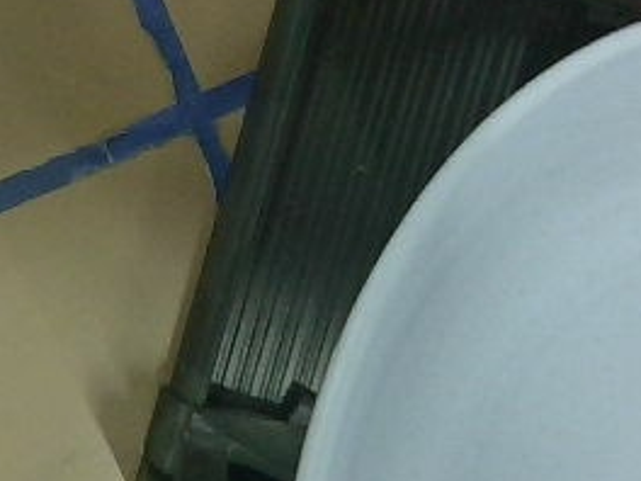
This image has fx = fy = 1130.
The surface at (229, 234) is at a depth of 34 cm.
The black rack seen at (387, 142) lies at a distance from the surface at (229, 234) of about 6 cm.
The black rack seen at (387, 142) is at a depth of 35 cm.
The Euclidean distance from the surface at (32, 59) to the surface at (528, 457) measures 22 cm.
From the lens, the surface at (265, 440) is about 35 cm away.
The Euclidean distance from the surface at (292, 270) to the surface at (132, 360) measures 6 cm.
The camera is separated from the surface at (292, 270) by 35 cm.
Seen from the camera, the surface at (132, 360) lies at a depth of 36 cm.
